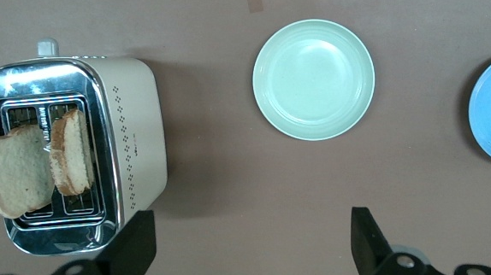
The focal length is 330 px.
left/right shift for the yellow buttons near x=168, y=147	not in frame
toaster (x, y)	x=132, y=130
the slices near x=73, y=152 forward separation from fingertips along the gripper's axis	0.21m
